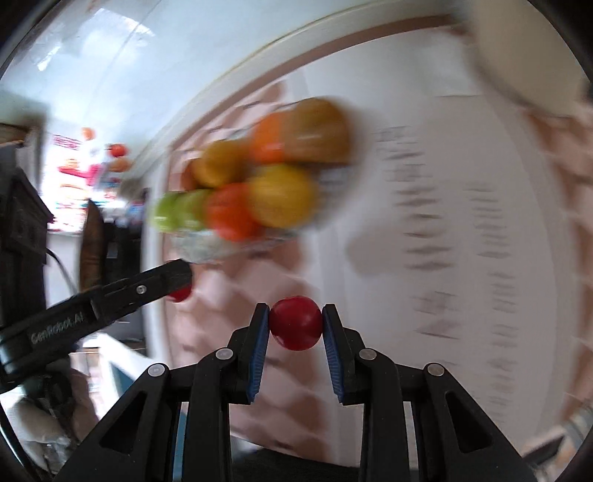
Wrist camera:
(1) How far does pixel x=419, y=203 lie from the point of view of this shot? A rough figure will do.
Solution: 175 mm or so.
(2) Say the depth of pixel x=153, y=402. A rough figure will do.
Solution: Estimated at 49 mm.
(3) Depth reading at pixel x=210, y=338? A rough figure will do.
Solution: Pixel x=210, y=338 sits about 295 mm away.
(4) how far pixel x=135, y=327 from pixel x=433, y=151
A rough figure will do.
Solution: roughly 667 mm
